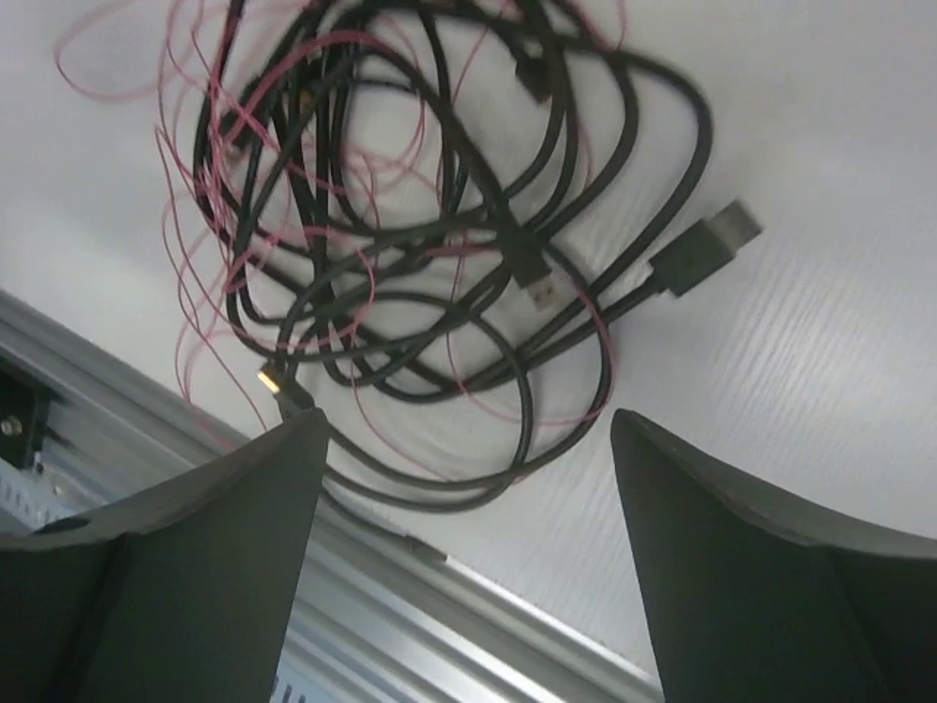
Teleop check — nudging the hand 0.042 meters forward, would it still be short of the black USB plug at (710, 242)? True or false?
True

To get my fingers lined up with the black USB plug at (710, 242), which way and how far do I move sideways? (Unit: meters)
Right by 0.092 meters

